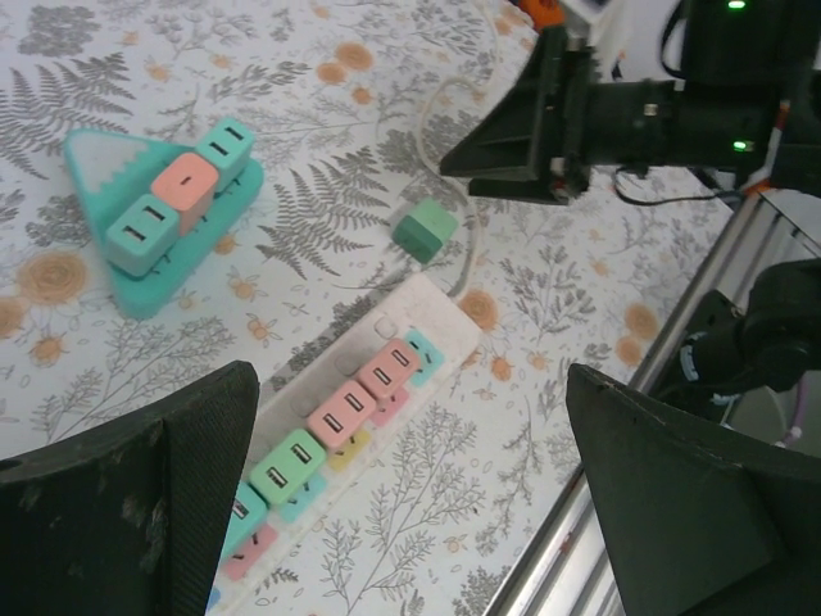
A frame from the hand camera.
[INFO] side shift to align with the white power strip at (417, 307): 0.6 cm to the right
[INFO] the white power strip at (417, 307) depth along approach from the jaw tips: 17.4 cm
